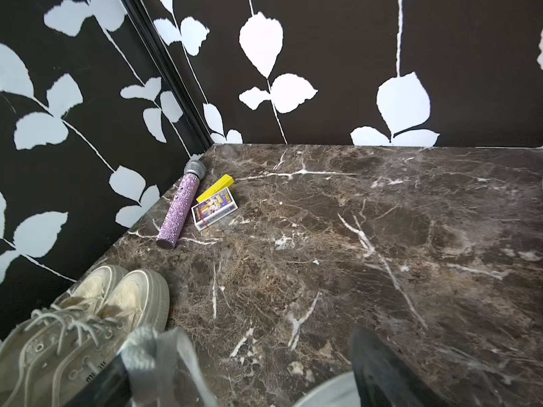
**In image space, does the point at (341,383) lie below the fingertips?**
Yes.

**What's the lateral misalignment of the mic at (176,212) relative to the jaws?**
Left 15.5 cm.

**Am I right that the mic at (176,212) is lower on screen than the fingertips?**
No.

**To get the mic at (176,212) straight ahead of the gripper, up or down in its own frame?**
Down.

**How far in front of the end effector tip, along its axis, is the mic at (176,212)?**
About 35.3 cm.

